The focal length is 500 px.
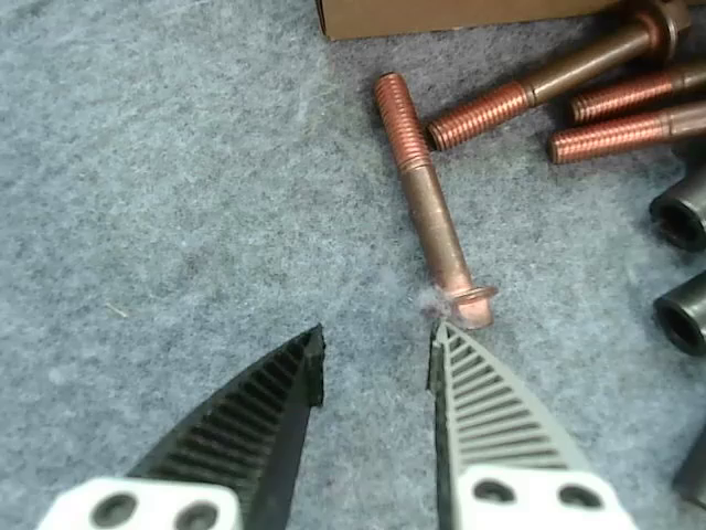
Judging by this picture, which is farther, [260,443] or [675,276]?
[675,276]

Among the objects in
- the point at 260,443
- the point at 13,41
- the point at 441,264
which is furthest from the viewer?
the point at 13,41

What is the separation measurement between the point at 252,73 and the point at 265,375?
3.61 inches

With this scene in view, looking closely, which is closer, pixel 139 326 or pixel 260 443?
pixel 260 443

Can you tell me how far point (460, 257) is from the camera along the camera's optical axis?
131 mm

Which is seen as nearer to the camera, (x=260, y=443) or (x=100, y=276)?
(x=260, y=443)

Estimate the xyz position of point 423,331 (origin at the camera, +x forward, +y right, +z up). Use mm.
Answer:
(139, 19, -19)

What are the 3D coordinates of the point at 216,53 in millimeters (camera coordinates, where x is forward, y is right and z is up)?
(150, -41, 64)

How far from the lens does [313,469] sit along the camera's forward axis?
135mm

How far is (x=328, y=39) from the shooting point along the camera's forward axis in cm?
14.9

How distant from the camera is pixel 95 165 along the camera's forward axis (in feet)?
0.484

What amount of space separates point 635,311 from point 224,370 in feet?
0.378

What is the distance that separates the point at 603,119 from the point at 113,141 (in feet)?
0.466

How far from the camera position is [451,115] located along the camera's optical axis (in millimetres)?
139

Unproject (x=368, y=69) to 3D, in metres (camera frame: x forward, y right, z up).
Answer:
(0.148, 0.005, 0.058)

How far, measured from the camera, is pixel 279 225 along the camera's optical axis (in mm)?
143

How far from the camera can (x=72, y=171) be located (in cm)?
14.7

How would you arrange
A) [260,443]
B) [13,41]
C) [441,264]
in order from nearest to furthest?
[260,443] → [441,264] → [13,41]

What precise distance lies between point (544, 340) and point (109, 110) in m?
0.143

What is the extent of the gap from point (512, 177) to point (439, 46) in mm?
45

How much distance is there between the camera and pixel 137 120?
0.487 feet

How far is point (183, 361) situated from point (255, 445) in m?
0.058

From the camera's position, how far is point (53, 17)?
0.504 ft
